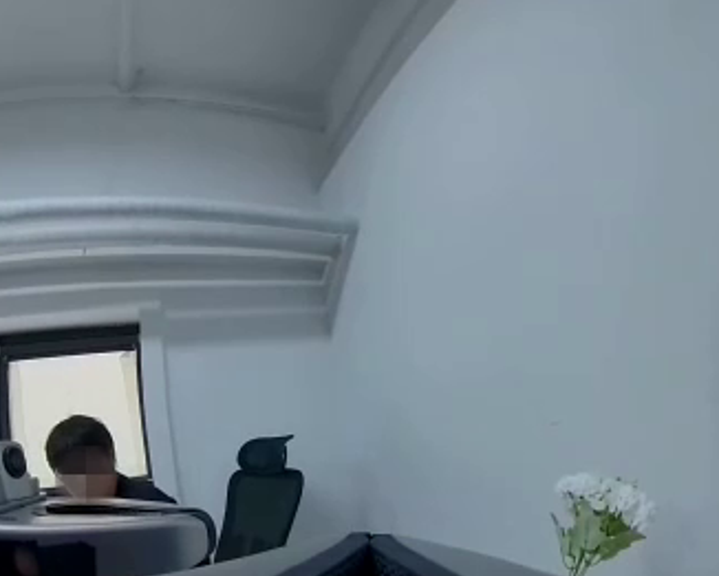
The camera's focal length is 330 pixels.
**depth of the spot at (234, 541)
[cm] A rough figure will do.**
about 111cm

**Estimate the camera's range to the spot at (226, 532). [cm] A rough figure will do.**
about 118cm

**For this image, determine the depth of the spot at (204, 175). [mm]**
about 1977mm

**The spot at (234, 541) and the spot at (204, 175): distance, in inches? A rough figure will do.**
about 79in

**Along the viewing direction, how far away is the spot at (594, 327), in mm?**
about 693mm

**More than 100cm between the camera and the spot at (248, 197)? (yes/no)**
yes

